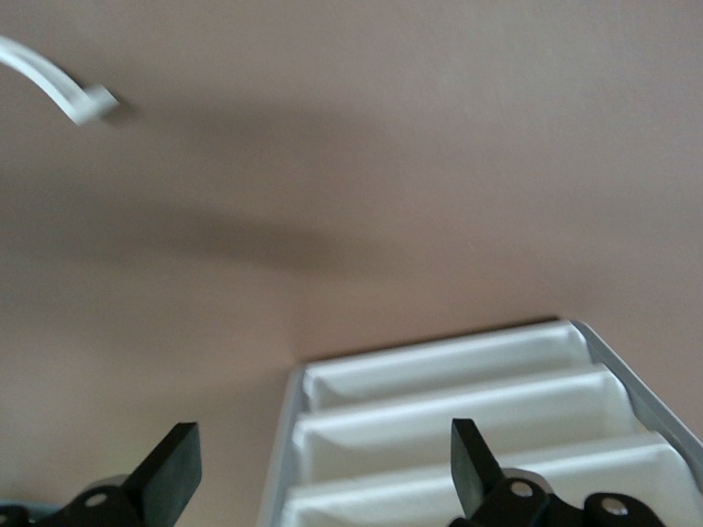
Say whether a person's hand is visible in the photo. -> No, there is no person's hand in view.
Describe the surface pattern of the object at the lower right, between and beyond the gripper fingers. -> It has a row of parallel white ridges or folds set inside a grey frame.
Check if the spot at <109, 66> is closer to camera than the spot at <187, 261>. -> Yes
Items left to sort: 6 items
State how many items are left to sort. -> 6 items
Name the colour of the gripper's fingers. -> Black
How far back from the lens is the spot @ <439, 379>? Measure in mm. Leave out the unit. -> 393
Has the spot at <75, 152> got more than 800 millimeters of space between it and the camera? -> No
